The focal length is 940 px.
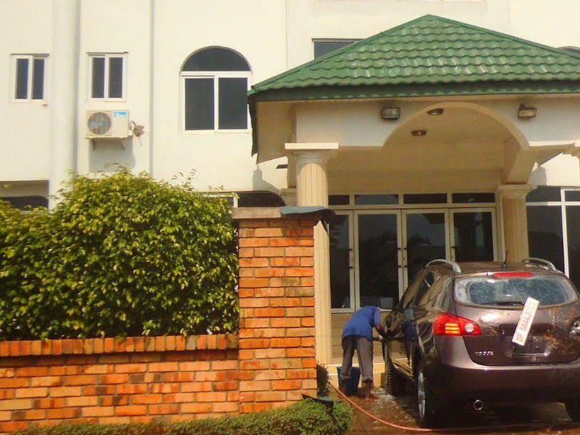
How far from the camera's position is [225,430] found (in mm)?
6638

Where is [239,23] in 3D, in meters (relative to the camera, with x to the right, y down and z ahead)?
(-0.99, -3.78, 18.24)

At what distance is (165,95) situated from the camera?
18086mm

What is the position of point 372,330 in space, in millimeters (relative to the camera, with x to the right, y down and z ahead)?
(1048, 1404, 11950)

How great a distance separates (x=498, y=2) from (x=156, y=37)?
6704mm

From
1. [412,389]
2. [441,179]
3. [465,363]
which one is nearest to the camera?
[465,363]

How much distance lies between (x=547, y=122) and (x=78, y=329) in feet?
25.6

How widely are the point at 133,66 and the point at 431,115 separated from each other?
22.0 feet

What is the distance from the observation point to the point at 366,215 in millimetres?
18233

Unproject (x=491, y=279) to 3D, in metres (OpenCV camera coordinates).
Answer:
(1.94, 0.59, 9.01)

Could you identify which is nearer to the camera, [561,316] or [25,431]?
[25,431]

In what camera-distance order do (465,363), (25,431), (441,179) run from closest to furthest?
1. (25,431)
2. (465,363)
3. (441,179)

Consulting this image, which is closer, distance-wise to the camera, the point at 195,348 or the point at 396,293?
the point at 195,348

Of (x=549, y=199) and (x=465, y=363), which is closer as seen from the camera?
(x=465, y=363)

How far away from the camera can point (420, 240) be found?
59.6ft

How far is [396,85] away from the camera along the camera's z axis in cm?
1244

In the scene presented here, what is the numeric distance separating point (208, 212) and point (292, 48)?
10965 millimetres

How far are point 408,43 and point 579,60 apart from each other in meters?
2.41

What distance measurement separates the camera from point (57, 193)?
55.5 ft

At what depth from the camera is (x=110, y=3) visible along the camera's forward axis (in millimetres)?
18066

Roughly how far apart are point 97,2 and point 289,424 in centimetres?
1311

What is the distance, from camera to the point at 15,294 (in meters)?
7.30

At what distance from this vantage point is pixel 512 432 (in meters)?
9.16
